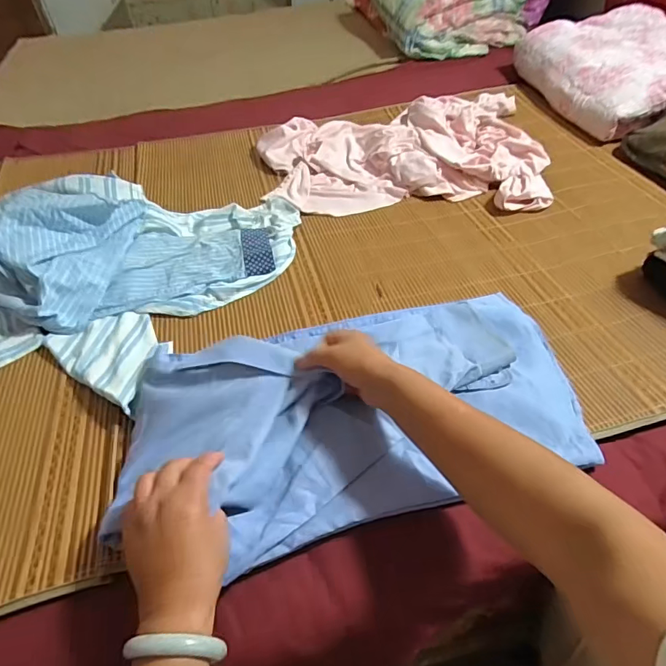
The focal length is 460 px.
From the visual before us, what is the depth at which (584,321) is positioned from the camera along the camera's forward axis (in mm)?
653

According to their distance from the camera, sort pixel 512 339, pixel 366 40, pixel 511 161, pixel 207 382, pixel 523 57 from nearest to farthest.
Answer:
pixel 207 382 → pixel 512 339 → pixel 511 161 → pixel 523 57 → pixel 366 40

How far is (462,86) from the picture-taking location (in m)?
1.276

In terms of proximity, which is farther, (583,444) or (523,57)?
(523,57)

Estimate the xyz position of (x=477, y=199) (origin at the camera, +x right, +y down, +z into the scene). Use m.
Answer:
(0.284, -0.264, 0.908)

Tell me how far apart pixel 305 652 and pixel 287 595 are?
0.049m

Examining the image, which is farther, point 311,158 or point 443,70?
point 443,70

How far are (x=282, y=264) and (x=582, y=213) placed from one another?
58.1 cm

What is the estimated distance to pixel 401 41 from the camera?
1.382 metres

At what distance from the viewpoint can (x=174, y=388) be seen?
1.721 ft

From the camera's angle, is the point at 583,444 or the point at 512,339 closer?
the point at 583,444

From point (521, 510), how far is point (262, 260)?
21.01 inches

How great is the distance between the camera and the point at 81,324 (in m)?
0.658

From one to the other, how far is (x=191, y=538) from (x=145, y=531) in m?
0.039

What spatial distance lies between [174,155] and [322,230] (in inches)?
18.54

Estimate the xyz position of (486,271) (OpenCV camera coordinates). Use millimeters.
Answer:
(249, -100, 747)

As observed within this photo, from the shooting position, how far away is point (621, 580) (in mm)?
277

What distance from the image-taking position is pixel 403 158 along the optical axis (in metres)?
0.935

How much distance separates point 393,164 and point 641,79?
1.876 feet

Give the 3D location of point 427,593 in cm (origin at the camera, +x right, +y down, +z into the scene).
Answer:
(9.2, 25.6, 45.1)

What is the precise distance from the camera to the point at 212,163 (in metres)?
1.030

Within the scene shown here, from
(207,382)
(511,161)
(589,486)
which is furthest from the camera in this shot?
(511,161)

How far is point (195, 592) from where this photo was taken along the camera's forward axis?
358 mm
